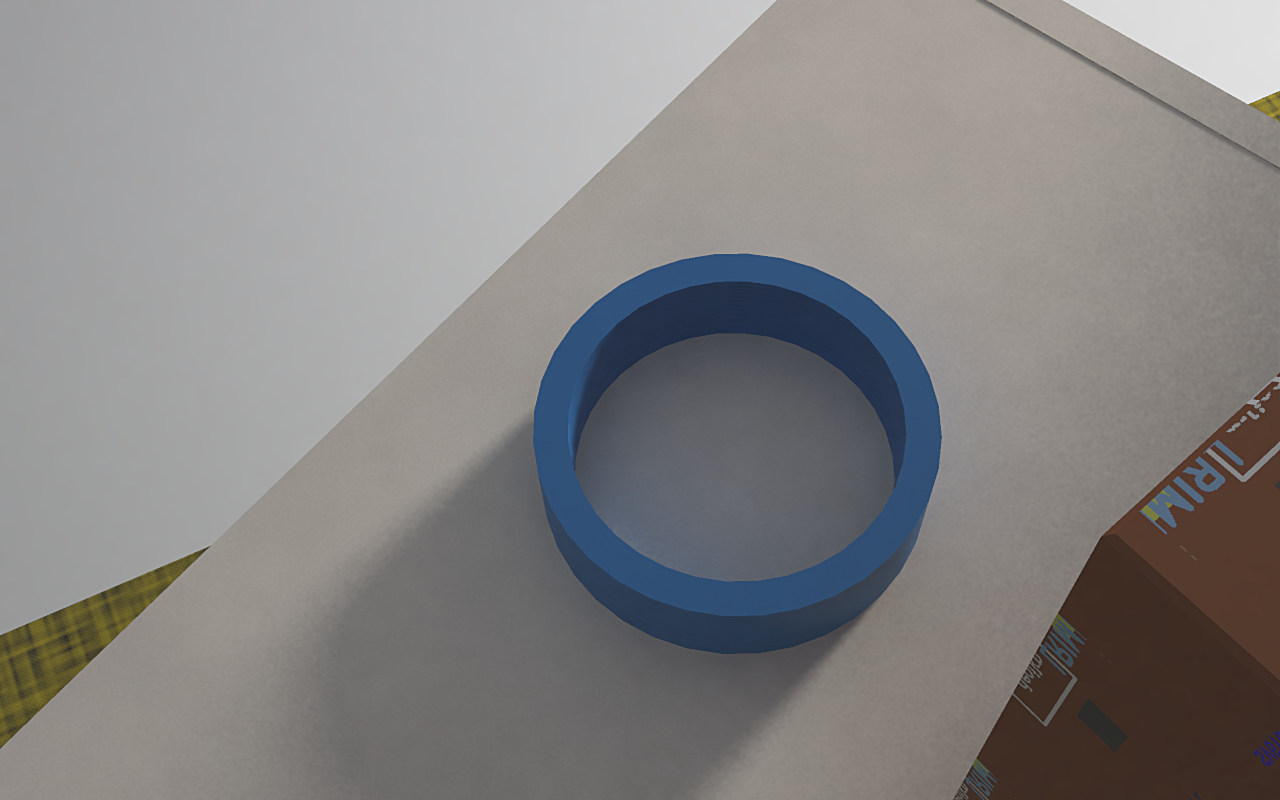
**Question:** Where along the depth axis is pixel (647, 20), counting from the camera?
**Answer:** About 1.81 meters.

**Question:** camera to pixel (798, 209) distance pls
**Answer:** About 0.41 meters.

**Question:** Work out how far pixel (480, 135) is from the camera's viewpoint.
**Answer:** About 1.74 meters.

